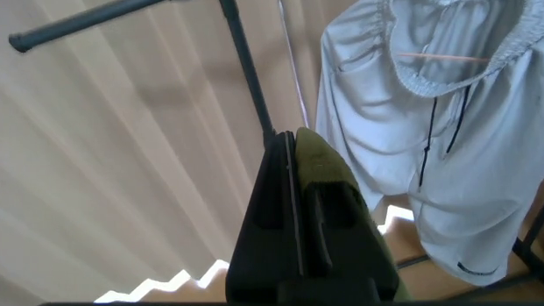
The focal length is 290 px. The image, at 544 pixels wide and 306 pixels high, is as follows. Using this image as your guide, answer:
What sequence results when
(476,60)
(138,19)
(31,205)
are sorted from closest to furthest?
(476,60)
(138,19)
(31,205)

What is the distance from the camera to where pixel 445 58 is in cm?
48.4

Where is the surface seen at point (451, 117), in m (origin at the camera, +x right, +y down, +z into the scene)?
(0.371, -0.072, 0.582)

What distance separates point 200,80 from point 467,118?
0.60 meters

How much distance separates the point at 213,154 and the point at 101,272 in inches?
27.30

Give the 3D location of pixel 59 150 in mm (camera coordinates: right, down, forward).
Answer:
(-557, -7, 739)

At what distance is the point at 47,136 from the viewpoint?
0.71 metres

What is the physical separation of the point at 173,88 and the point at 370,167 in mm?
526

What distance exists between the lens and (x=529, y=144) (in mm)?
517

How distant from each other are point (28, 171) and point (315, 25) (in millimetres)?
852

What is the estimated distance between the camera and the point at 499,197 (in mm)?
596

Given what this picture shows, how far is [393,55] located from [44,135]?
824 mm

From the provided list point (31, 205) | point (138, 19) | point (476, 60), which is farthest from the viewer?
point (31, 205)

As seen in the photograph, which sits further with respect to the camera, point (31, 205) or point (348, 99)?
point (31, 205)

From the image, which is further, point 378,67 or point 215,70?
point 215,70

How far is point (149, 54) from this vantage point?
658 millimetres

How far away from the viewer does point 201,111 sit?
769 millimetres

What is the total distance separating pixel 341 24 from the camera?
55.1cm

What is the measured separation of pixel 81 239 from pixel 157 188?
1.119ft

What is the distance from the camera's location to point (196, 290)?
1.22 metres

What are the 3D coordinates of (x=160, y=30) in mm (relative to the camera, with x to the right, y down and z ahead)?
(-248, -274, 633)

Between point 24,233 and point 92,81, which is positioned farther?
point 24,233

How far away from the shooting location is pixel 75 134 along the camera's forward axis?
724 millimetres
